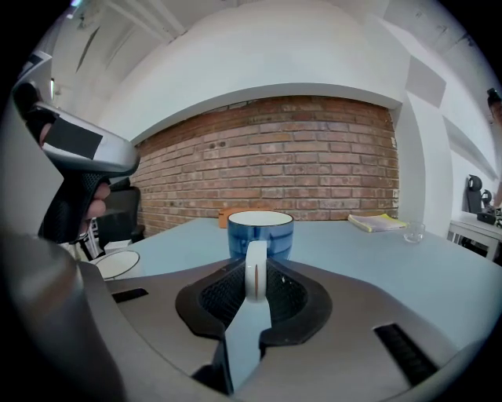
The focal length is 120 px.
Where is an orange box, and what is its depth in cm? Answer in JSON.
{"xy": [223, 213], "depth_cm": 50.5}
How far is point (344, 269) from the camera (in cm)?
20.3
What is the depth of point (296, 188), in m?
0.575
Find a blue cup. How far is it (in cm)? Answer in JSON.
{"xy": [246, 226], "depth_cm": 11.2}
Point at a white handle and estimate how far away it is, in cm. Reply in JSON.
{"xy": [255, 276], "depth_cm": 9.2}
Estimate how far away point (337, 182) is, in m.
0.523
